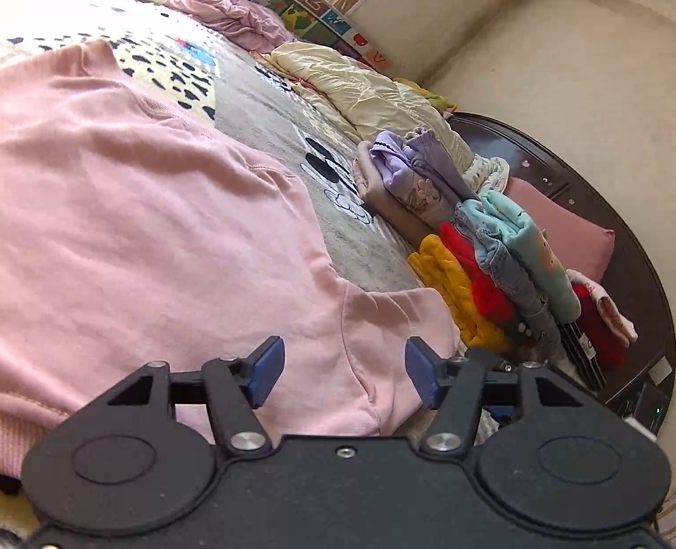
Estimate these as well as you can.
When the pink sweatshirt at column 145, row 231 and the cream quilt at column 367, row 93 are compared by camera distance, the farther is the cream quilt.
The segment joining the dark headboard at column 611, row 222 and the pink sweatshirt at column 145, row 231 has a length of 137.7 centimeters.
The distance between the lens and the spot at column 384, row 155 is 58.2 centimeters.
